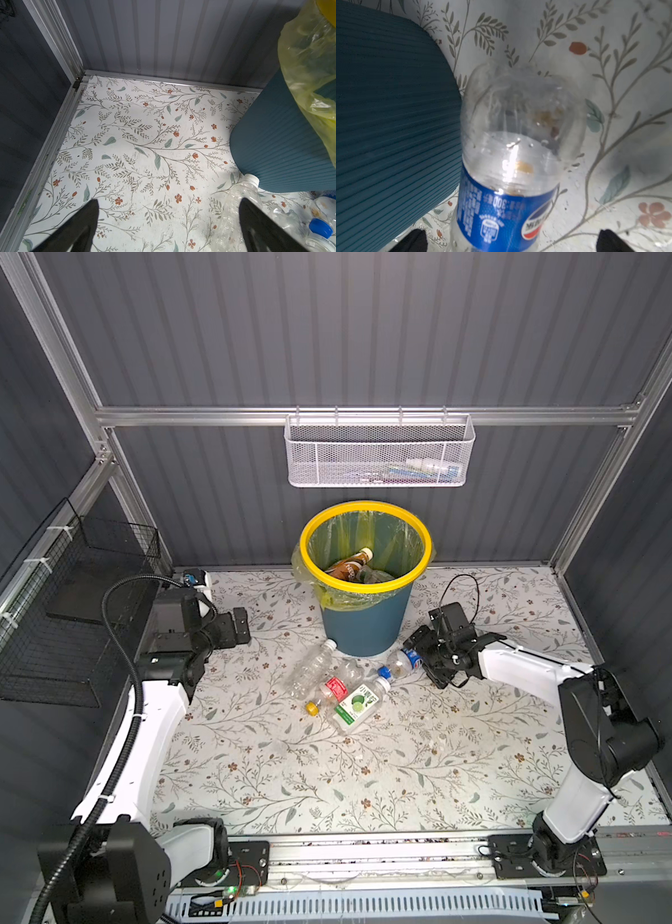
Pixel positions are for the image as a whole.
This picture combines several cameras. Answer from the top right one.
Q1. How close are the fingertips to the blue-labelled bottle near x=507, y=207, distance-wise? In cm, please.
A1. 1.8 cm

